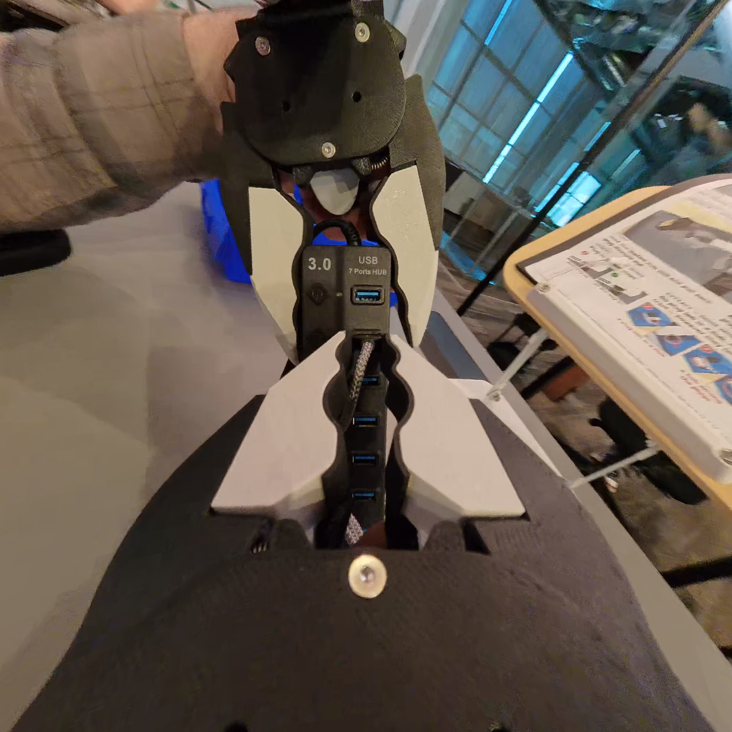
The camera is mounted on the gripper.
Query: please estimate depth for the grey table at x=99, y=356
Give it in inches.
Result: It's 9 in away.
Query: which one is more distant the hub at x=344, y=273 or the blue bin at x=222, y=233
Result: The blue bin is farther.
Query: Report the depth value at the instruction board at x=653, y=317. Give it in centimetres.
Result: It's roughly 29 cm from the lens.
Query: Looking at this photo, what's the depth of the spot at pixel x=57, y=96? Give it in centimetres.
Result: 17 cm, roughly.
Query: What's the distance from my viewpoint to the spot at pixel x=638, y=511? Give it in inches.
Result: Close to 79 in.
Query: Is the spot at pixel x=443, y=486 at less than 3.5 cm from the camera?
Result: No
